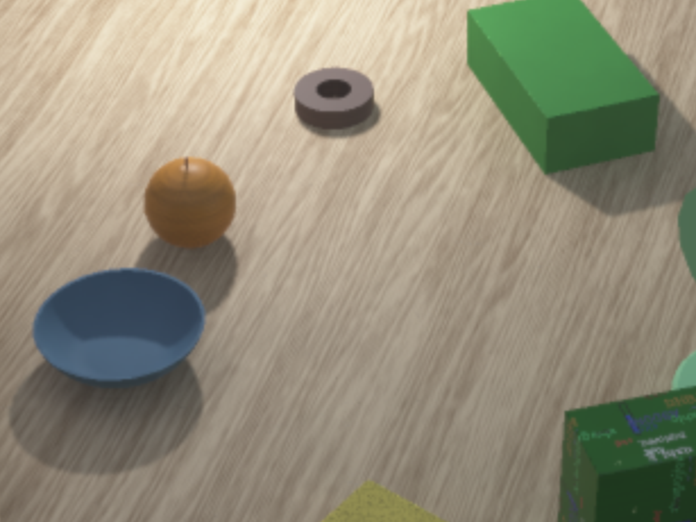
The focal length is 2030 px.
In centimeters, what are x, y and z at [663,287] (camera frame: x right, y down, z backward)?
(24.8, 2.1, -161.4)

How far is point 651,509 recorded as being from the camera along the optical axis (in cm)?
124.8

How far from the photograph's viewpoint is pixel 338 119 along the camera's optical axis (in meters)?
1.79

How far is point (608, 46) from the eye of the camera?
178.1 cm

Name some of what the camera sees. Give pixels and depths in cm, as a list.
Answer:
- box [649,518]: 125.2 cm

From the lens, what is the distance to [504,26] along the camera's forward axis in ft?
5.94

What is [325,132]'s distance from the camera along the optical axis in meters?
1.79

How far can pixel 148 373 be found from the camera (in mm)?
1493

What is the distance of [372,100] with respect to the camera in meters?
1.81

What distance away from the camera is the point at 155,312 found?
5.198 ft
